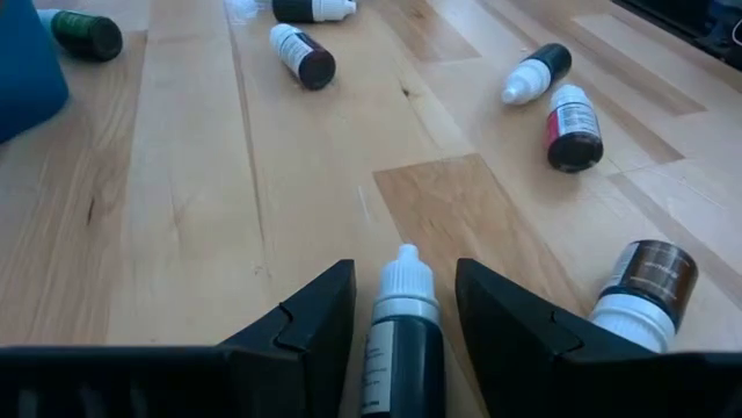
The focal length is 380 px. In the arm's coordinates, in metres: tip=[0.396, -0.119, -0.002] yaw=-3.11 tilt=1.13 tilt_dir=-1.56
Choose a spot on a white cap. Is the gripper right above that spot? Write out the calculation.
White cap: pixel (624, 314)
Where the gripper would land: (408, 278)
Offset right in the picture ~ 0.052 m
Offset up in the picture ~ -0.017 m
Picture right, in the arm's axes = (cos(yaw), sin(yaw)) = (cos(-3.11), sin(-3.11)) = (-1.000, -0.032)
Picture up, in the arm's axes = (-sin(yaw), cos(yaw)) = (0.032, -1.000)
Move = offset right * picture right + offset up * picture up = 0.052 * (-1.000, -0.032) + (-0.017) * (0.032, -1.000) = (-0.053, 0.015) m
Goal = tip + move = (0.396, -0.119) + (-0.053, 0.015) = (0.343, -0.104) m
Length of the move = sqrt((-0.053)**2 + 0.015**2) = 0.055 m
Lined up (within 0.02 m)? 0.055 >= 0.02, so no
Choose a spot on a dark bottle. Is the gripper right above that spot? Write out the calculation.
Dark bottle: pixel (573, 129)
Where the gripper would land: (408, 278)
Offset right in the picture ~ 0.064 m
Offset up in the picture ~ 0.056 m
Picture right, in the arm's axes = (cos(yaw), sin(yaw)) = (cos(-3.11), sin(-3.11)) = (-1.000, -0.032)
Picture up, in the arm's axes = (-sin(yaw), cos(yaw)) = (0.032, -1.000)
Move = offset right * picture right + offset up * picture up = 0.064 * (-1.000, -0.032) + 0.056 * (0.032, -1.000) = (-0.062, -0.058) m
Goal = tip + move = (0.396, -0.119) + (-0.062, -0.058) = (0.334, -0.177) m
Length of the move = sqrt((-0.062)**2 + (-0.058)**2) = 0.085 m
Lined up (within 0.02 m)? 0.085 >= 0.02, so no
